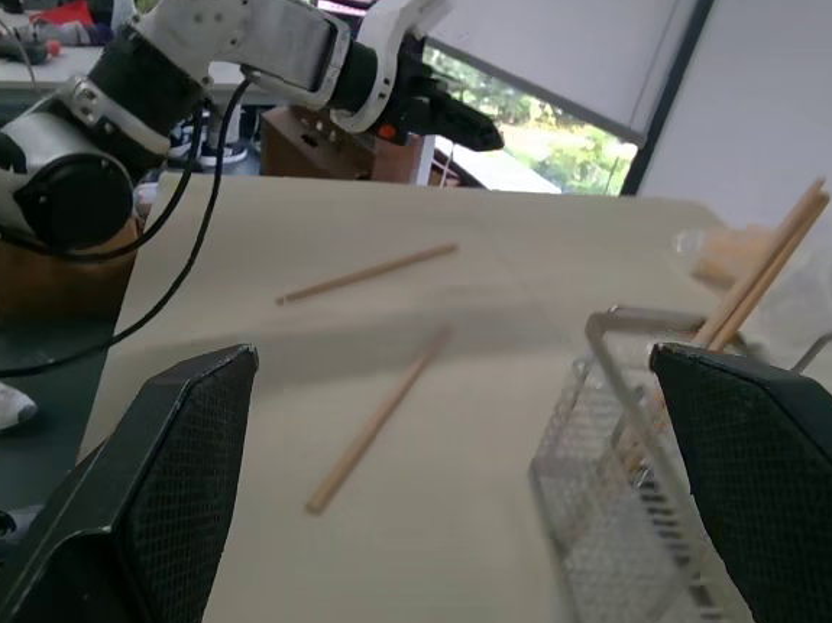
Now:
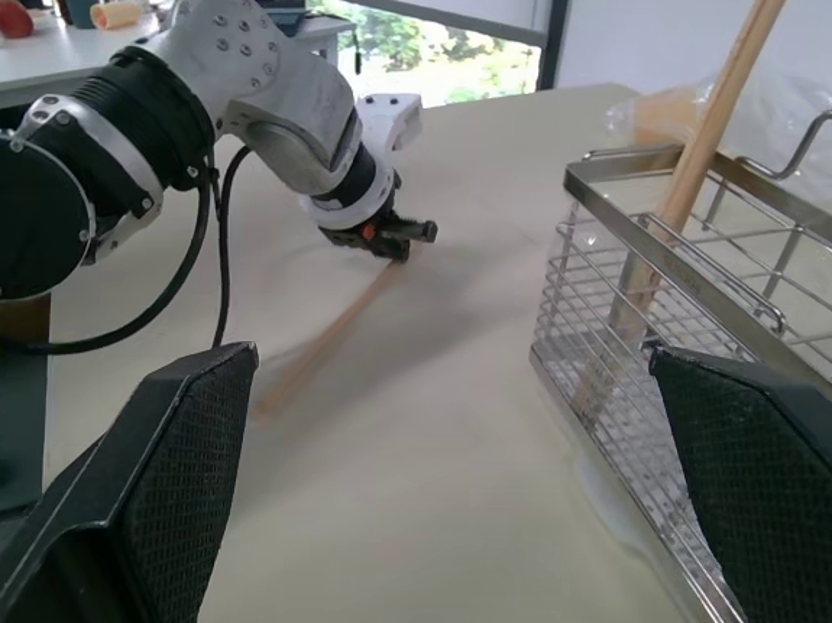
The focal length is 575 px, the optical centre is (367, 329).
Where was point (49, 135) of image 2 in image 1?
moved
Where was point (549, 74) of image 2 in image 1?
[636, 178]
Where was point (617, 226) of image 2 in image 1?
[617, 387]
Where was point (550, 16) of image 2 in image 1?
[653, 118]
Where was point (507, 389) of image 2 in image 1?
[499, 494]
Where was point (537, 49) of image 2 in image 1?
[634, 146]
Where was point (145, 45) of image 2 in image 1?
moved
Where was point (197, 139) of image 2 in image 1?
moved
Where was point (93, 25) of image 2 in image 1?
hidden
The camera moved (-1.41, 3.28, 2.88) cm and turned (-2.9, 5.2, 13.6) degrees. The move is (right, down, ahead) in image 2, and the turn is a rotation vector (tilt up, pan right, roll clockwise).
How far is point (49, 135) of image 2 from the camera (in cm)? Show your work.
In image 1: it moved, so can't triangulate
Depth by eye ≈ 22.7 cm
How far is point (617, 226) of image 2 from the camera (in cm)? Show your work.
In image 1: (617, 387)
Lens distortion: small
Without the rotation = (617, 387) rotated by (2.9, -5.2, -13.6) degrees = (560, 304)
Shift in y = 304 - 226 = 78 px
Pixels from centre = 304 - 329 = -25 px
Depth = (focal length × move down - pixels from centre × move ahead) / shift = (575 × 3.28 - (-25) × 2.88) / 78 = (1886 - (-72)) / 78 = 1958 / 78 = 25.1 cm
